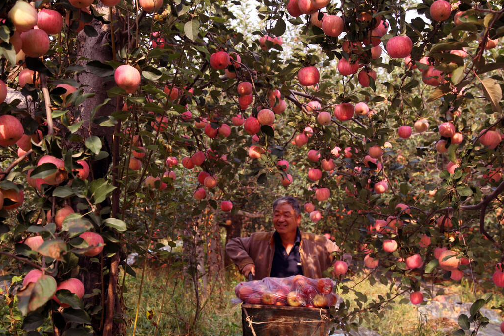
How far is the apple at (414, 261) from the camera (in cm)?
220.5
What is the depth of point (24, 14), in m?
0.858
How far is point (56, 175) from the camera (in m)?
0.952
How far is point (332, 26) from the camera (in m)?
1.398
